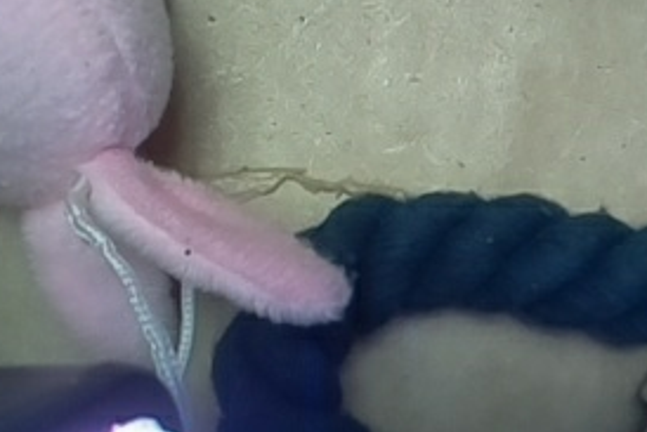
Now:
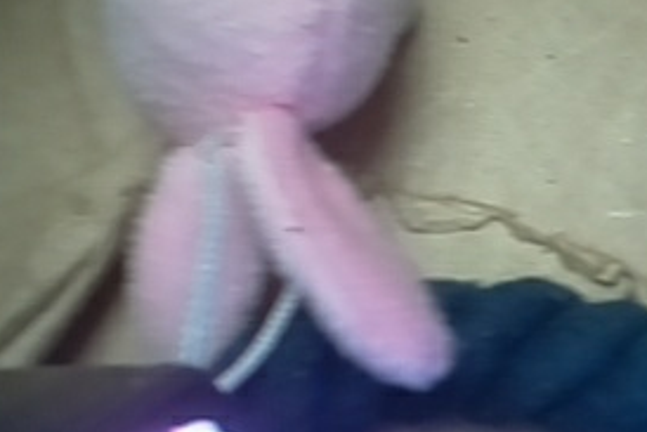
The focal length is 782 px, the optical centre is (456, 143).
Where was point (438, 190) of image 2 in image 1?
[229, 165]
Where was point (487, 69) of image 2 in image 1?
[246, 44]
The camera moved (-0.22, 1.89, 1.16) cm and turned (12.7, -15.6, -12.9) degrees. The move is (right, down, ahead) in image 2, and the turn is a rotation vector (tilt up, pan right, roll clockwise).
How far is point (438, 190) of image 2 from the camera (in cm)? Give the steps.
In image 1: (229, 165)
Lens distortion: small
Without the rotation = (229, 165) rotated by (-12.7, 15.6, 12.9) degrees = (426, 310)
Disparity in y = 310 - 190 = 120 px
Pixels from centre = 310 - 143 = 167 px
Depth = (focal length * move down - pixels from centre * move ahead) / disparity = (782 * 1.89 - 167 * 1.16) / 120 = (1477.98 - 193.72) / 120 = 1284.26 / 120 = 10.7 cm
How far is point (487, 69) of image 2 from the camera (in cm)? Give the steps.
In image 1: (246, 44)
Lens distortion: small
Without the rotation = (246, 44) rotated by (-12.7, 15.6, 12.9) degrees = (470, 199)
Disparity in y = 199 - 69 = 130 px
Pixels from centre = 199 - 143 = 56 px
Depth = (focal length * move down - pixels from centre * move ahead) / disparity = (782 * 1.89 - 56 * 1.16) / 130 = (1477.98 - 64.96) / 130 = 1413.02 / 130 = 10.9 cm
